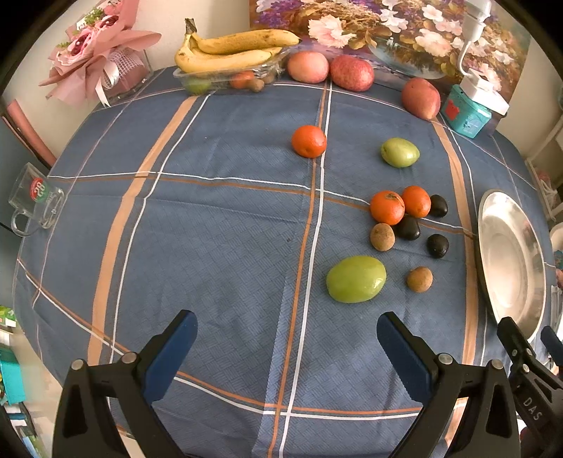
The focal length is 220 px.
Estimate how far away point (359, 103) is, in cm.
27.5
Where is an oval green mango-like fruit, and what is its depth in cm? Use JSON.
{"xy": [356, 279], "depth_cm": 16.1}
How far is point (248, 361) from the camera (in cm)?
16.4
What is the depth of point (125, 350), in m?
0.16
